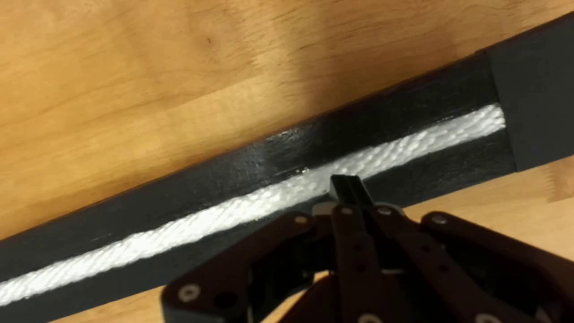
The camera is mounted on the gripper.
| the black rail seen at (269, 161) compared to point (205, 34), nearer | black rail seen at (269, 161) |
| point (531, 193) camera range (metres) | 0.237 |
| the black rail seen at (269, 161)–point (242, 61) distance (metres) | 0.082 |
